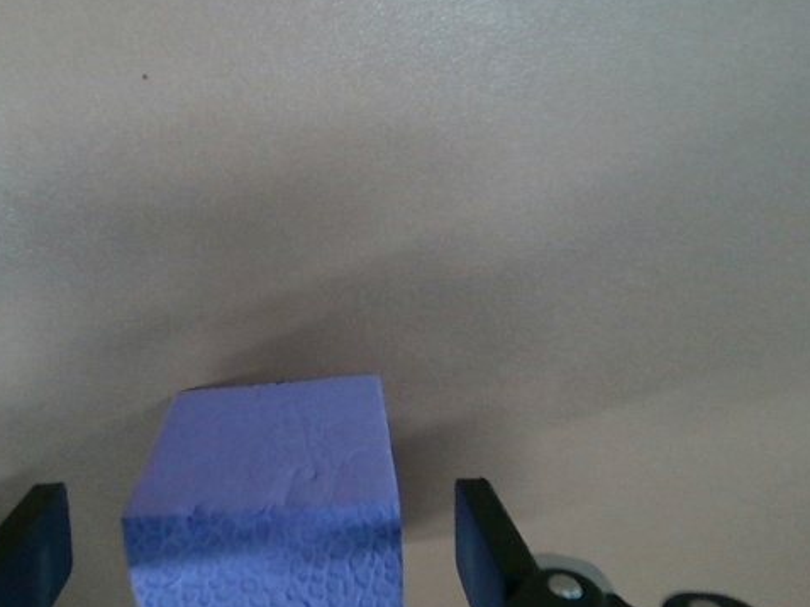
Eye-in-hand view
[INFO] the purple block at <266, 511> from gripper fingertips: 0.035 m
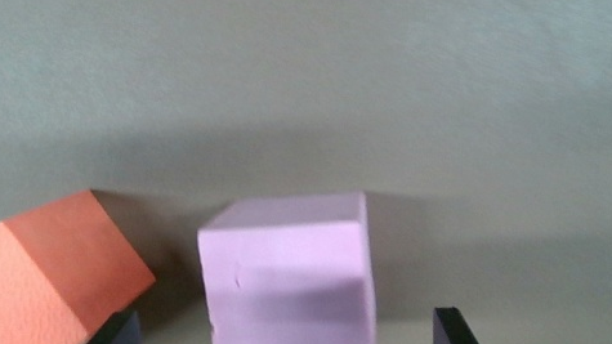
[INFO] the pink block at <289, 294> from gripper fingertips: 0.027 m
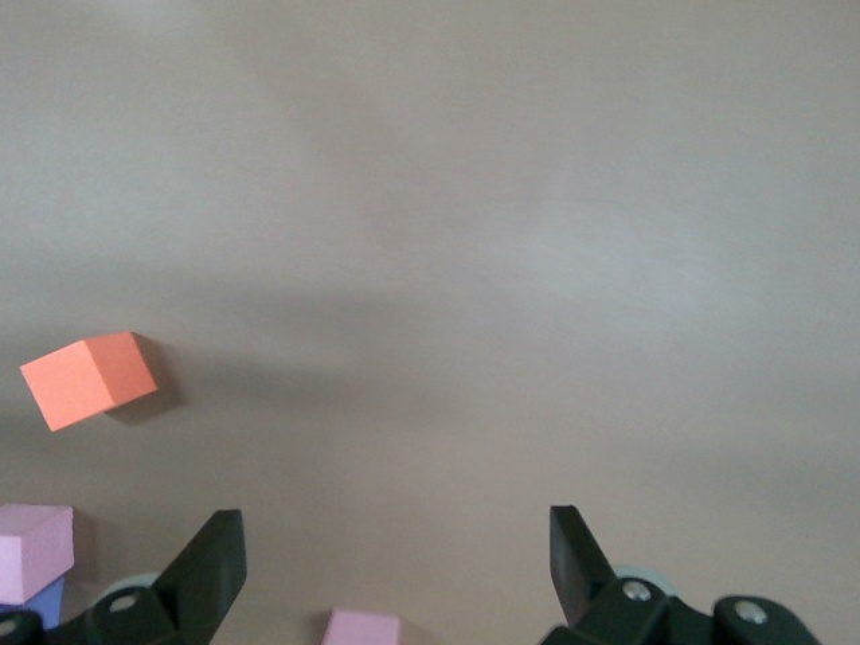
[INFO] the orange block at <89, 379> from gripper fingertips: 0.367 m
